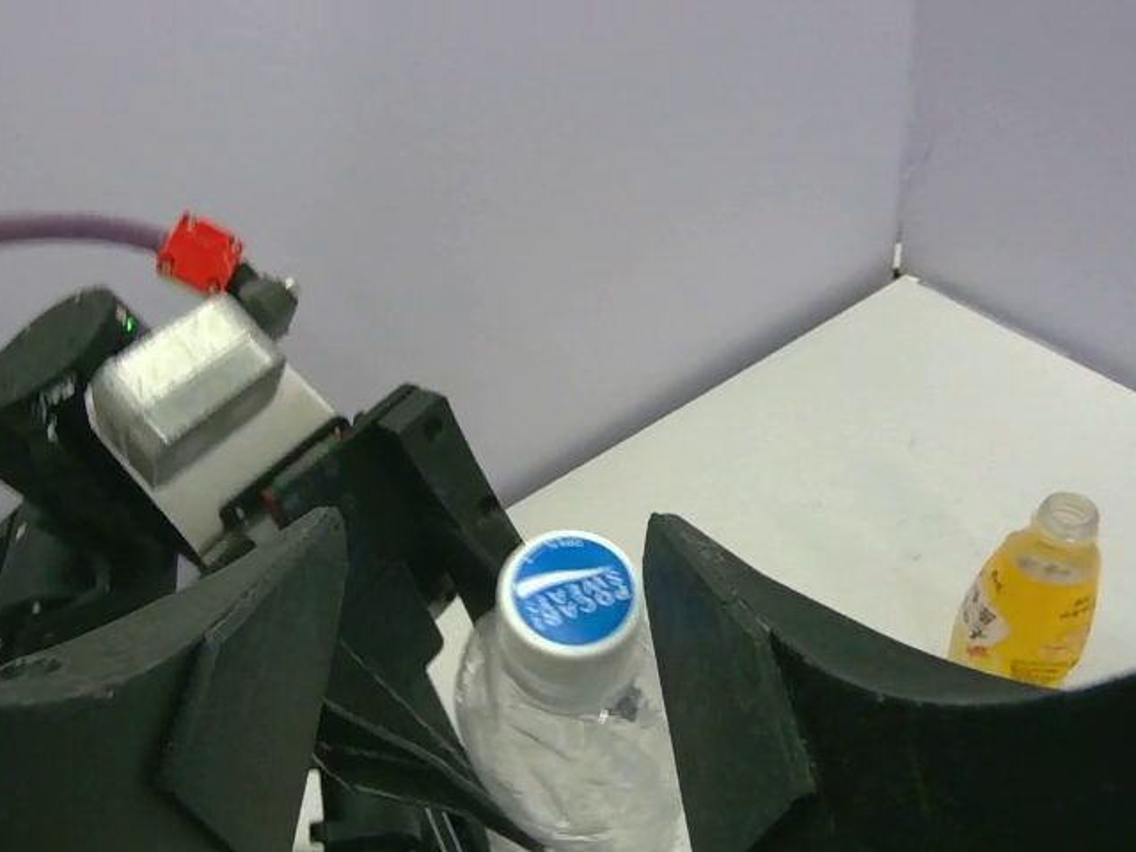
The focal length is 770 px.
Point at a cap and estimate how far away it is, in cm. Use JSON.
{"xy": [567, 581], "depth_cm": 15.8}
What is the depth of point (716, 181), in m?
0.73
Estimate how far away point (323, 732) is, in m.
0.24
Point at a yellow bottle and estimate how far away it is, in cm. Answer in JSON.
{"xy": [1023, 625], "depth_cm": 47.7}
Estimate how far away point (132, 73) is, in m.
0.47
